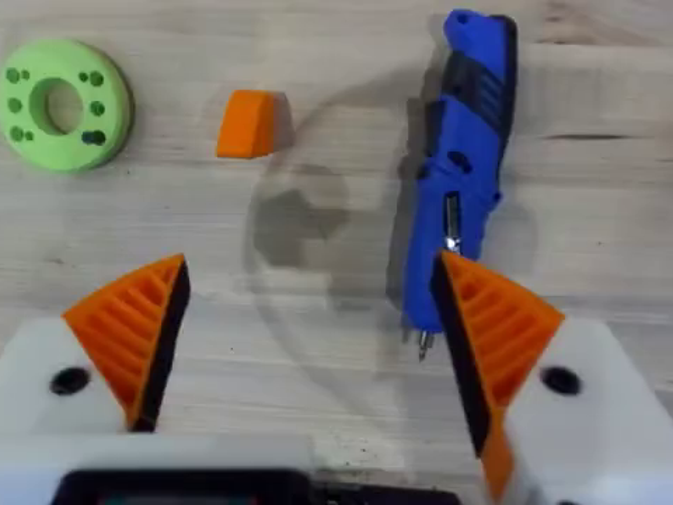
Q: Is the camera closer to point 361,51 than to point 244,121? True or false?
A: False.
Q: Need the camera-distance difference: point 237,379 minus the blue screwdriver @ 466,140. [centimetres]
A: 7.8
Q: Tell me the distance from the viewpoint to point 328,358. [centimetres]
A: 39.1
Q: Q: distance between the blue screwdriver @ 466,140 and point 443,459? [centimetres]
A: 24.7
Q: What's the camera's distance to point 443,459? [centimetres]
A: 40.9
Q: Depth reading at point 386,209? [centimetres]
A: 36.6
